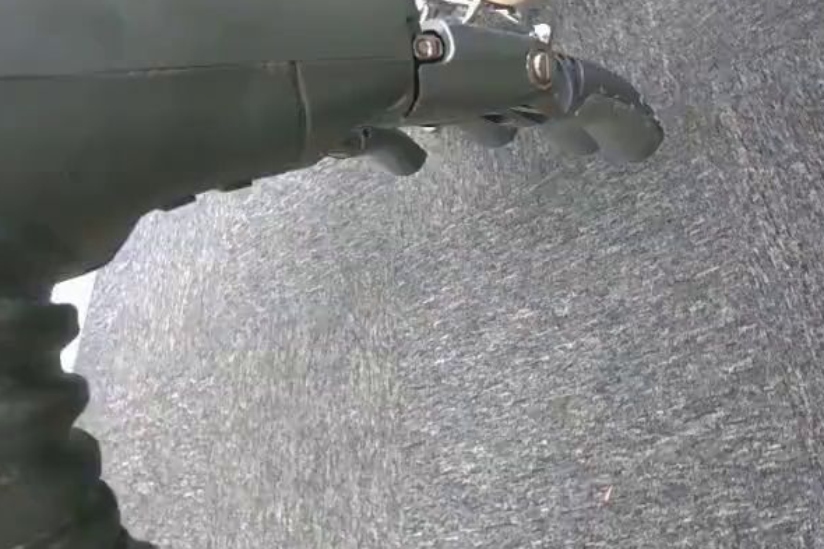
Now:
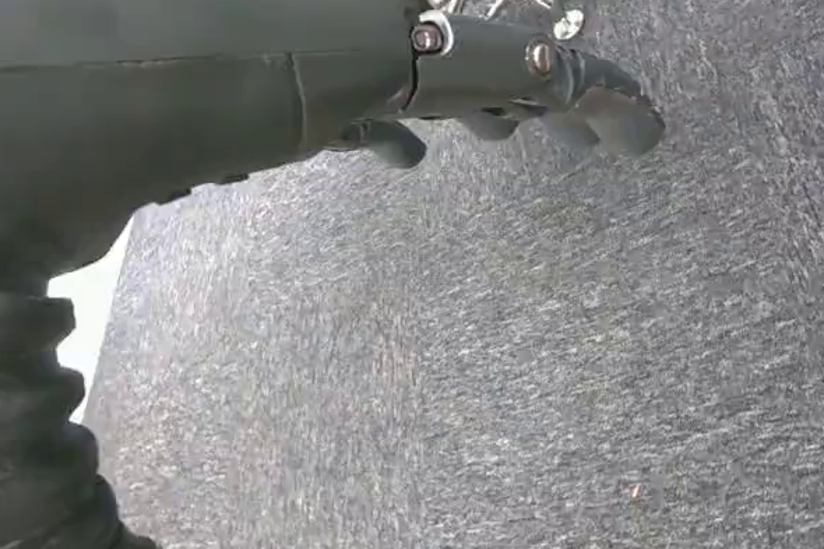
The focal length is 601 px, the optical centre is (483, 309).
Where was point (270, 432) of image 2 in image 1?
[248, 445]
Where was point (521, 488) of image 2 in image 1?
[497, 494]
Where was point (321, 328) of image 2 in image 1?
[298, 340]
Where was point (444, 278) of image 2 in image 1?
[419, 289]
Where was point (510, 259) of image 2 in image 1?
[483, 268]
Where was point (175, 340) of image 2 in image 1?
[151, 355]
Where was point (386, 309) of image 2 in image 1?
[362, 320]
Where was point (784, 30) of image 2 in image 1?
[741, 43]
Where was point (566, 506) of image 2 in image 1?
[541, 511]
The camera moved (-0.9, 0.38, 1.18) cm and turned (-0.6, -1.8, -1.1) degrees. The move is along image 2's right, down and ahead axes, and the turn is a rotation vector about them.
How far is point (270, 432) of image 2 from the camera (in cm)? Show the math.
Same point in image 1: (248, 445)
Lens distortion: small
Without the rotation = (248, 445) rotated by (0.6, 1.8, 1.1) degrees = (268, 433)
Parallax in x = 268 - 270 = -2 px, too small to triangulate
Depth by eye ~ 87.3 cm
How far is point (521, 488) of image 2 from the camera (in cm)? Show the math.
Same point in image 1: (497, 494)
Lens distortion: small
Without the rotation = (497, 494) rotated by (0.6, 1.8, 1.1) degrees = (512, 488)
Parallax in x = 512 - 521 = -9 px, too small to triangulate
Depth by eye ~ 61.9 cm
